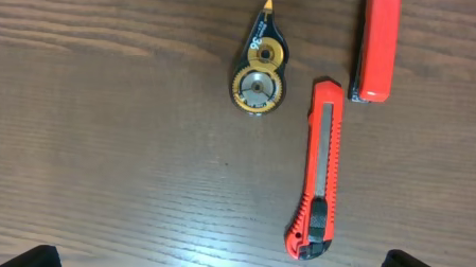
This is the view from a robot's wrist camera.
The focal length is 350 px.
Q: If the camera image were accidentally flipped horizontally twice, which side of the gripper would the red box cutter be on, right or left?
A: Right
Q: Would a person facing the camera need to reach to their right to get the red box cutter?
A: No
